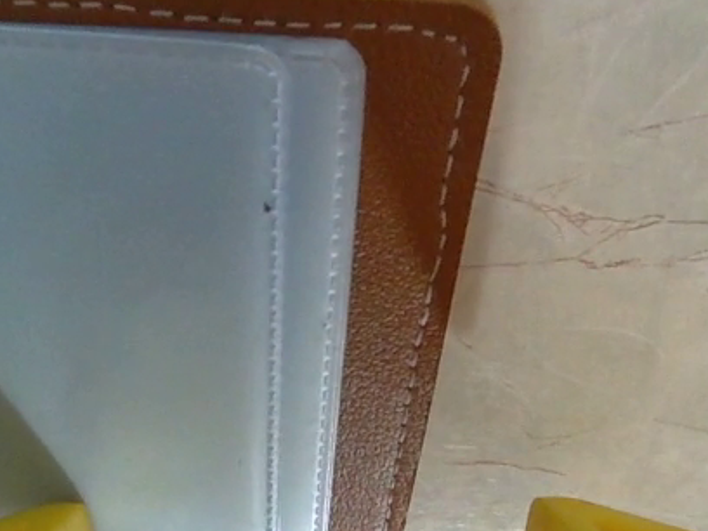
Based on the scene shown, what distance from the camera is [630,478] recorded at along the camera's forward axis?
0.11m

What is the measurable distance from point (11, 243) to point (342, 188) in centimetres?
3.7

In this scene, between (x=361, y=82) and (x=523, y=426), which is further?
(x=523, y=426)

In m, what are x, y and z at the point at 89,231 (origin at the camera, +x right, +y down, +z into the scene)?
(-0.029, -0.004, 0.073)

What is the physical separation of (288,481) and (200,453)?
14mm

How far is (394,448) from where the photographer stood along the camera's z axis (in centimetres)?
9.6

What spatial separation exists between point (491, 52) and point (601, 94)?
1.5 centimetres

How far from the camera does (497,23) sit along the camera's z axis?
7.3 centimetres

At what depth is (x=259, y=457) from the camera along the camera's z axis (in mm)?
92

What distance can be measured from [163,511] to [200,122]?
0.06 m

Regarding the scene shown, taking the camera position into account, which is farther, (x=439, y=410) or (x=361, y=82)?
(x=439, y=410)

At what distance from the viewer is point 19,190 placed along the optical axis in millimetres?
70

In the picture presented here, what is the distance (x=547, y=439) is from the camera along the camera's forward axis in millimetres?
103

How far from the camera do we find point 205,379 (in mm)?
84

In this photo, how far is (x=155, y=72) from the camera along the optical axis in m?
0.07

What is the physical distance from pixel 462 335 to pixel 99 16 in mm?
58

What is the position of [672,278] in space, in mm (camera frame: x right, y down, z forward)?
(42, 2, 93)

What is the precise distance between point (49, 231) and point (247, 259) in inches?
0.87

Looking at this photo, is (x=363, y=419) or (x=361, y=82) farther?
(x=363, y=419)

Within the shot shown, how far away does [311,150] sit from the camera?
7.4 centimetres

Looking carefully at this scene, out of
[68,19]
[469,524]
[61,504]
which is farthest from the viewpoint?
[469,524]

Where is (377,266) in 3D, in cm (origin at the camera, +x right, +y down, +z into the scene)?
(0.3, 0.0, 8.2)

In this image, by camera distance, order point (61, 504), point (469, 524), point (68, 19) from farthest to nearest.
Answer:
point (469, 524)
point (61, 504)
point (68, 19)
